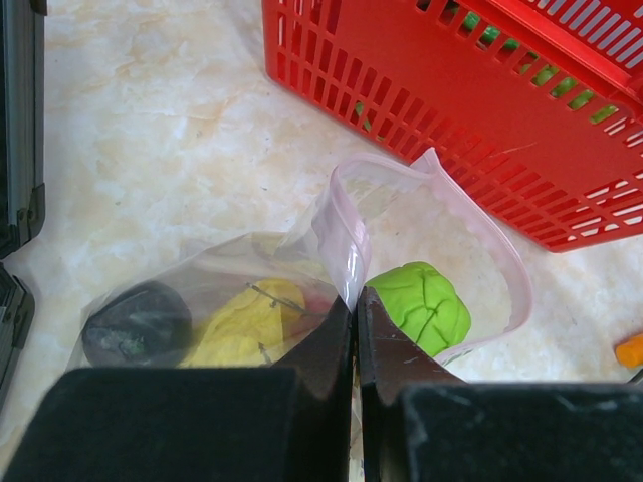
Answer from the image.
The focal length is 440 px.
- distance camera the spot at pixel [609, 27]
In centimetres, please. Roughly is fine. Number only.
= 49
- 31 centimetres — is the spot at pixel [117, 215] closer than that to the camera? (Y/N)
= N
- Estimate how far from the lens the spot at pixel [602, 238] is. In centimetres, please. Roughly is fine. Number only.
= 39
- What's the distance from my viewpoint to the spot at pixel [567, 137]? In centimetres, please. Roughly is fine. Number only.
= 31
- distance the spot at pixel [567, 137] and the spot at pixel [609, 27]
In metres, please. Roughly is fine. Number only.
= 0.29
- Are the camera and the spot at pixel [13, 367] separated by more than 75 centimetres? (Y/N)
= N
